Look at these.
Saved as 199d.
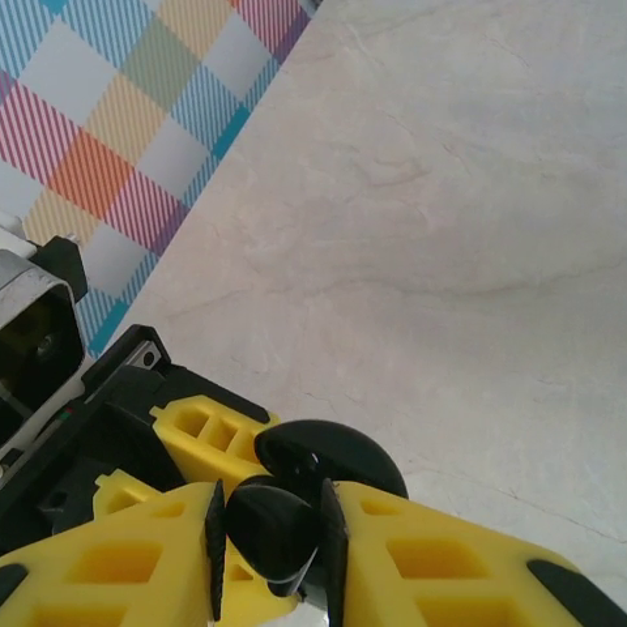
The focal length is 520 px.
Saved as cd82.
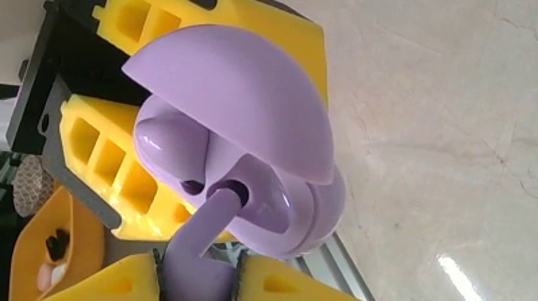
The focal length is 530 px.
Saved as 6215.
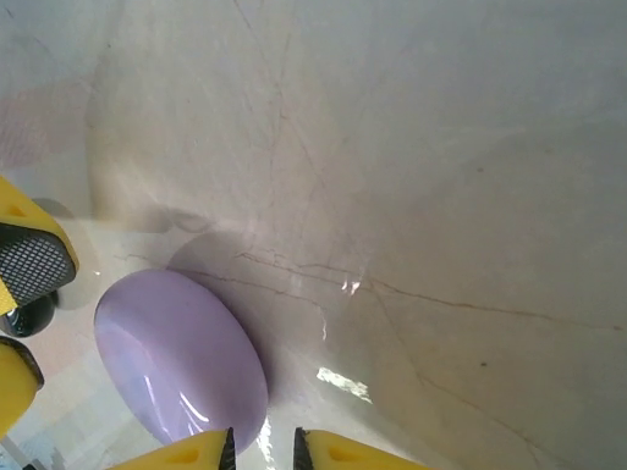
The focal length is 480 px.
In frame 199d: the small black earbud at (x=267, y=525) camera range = 3.3 inches
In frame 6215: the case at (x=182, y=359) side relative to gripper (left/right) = left
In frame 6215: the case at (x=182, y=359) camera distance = 3.8 inches
